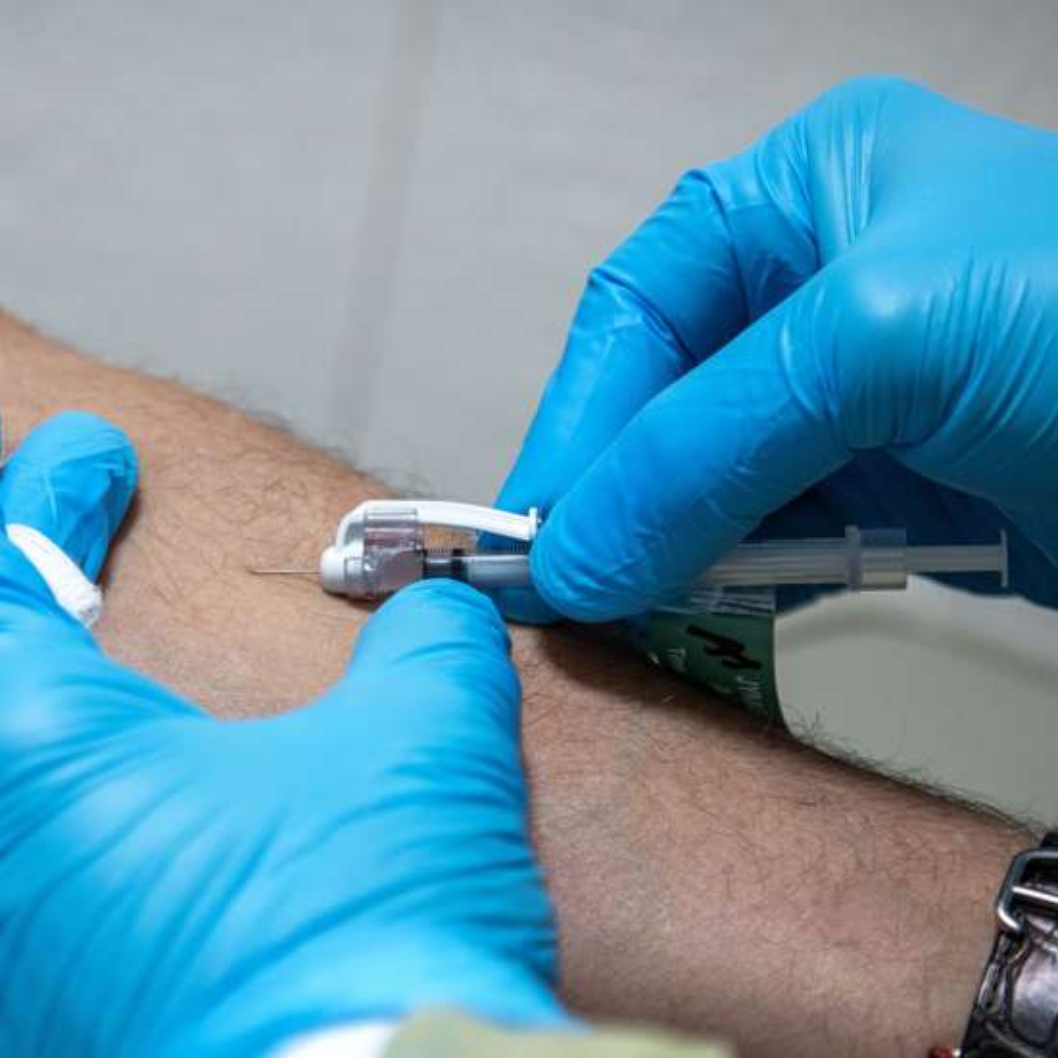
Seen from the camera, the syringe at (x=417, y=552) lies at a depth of 35.1 centimeters.
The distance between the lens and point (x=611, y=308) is 37.8 centimeters.
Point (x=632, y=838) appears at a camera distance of 33.7 centimeters.
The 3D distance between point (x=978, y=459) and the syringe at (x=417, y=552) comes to 9.4 centimeters.
